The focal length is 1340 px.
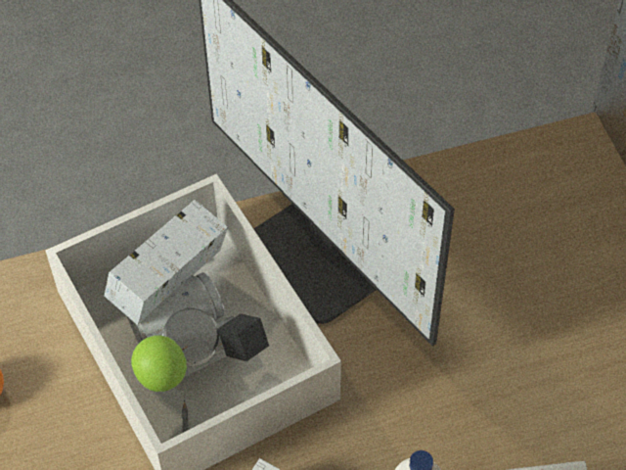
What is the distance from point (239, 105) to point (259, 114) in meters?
0.063

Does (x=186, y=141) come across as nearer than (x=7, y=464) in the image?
No

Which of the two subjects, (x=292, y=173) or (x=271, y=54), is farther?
(x=292, y=173)

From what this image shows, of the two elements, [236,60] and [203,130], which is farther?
[203,130]

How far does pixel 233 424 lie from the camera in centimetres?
194.7

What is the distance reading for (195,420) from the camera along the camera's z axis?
6.734ft

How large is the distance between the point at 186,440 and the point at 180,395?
178mm

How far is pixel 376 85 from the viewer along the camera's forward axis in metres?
3.561

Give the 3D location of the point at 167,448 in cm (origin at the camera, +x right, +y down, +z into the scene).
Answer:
(-20.5, 30.2, 189.8)

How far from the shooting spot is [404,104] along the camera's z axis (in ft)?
11.561

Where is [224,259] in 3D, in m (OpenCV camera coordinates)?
(-0.147, 0.041, 2.220)

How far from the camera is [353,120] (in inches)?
71.86

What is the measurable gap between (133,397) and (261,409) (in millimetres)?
187

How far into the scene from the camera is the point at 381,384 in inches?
82.25

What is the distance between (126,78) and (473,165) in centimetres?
150.1

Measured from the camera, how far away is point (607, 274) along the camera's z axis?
2.202m

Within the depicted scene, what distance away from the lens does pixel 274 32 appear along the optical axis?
367.3cm
